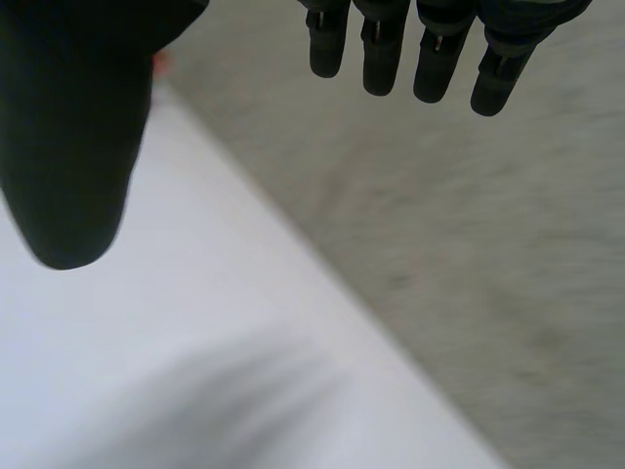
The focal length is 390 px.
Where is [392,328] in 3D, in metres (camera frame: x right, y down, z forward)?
(0.127, 0.149, 0.587)

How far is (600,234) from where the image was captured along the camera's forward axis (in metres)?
0.461

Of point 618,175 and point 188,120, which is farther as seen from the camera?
point 188,120

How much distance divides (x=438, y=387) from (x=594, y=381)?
0.187 m

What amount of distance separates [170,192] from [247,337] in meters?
0.224

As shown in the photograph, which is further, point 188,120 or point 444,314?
point 188,120

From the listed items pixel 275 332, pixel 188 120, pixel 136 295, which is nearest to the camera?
pixel 136 295

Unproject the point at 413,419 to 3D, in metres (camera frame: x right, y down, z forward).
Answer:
(0.122, 0.220, 0.447)

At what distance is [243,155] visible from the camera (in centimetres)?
73.4

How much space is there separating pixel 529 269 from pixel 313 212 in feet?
1.086

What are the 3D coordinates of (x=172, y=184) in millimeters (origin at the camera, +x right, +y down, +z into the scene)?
(-180, -62, 507)

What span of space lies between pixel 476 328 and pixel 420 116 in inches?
12.36

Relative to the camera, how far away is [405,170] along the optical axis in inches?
22.84

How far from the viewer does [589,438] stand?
0.463m

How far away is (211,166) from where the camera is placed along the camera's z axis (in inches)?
25.63

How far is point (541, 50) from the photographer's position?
0.494 m

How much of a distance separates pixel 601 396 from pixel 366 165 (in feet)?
1.400

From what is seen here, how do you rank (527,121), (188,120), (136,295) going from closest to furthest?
(136,295), (527,121), (188,120)

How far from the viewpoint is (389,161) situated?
593 millimetres

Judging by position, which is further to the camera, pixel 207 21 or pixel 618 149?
pixel 207 21

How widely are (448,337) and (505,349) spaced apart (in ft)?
0.239

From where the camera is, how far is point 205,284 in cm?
38.8

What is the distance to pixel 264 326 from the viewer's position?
397 millimetres
